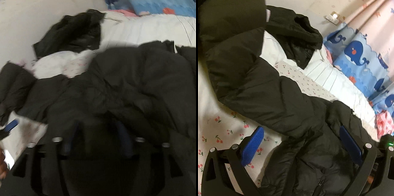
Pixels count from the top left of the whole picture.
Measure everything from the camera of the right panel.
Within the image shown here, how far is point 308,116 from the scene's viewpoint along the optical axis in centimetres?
20.4

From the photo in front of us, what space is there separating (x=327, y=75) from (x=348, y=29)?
581mm

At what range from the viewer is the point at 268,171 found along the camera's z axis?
0.421 ft

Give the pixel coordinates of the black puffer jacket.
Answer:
[265,84]

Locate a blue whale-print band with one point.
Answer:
[358, 53]

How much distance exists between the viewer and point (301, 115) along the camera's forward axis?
19.1 centimetres

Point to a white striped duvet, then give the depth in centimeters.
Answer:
(331,75), 64.6 centimeters

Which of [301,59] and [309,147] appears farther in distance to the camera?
[301,59]

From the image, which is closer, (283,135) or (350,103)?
(283,135)

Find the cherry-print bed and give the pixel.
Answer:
(203, 108)

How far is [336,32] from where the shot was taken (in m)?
0.679

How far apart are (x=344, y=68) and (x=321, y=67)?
1.188ft

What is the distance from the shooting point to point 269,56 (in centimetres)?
30.5

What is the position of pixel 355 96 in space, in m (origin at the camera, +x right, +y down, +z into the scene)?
(0.508, -0.018, 0.677)

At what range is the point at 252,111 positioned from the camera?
135 millimetres

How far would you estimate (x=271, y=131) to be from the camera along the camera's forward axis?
20.7 centimetres

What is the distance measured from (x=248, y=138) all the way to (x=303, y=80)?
0.407 meters

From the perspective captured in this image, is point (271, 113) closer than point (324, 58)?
Yes

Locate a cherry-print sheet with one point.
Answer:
[218, 135]

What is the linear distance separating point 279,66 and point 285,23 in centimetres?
23.1

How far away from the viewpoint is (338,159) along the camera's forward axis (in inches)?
6.90

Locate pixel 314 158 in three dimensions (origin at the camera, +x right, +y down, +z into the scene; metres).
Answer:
(0.039, 0.129, 0.164)
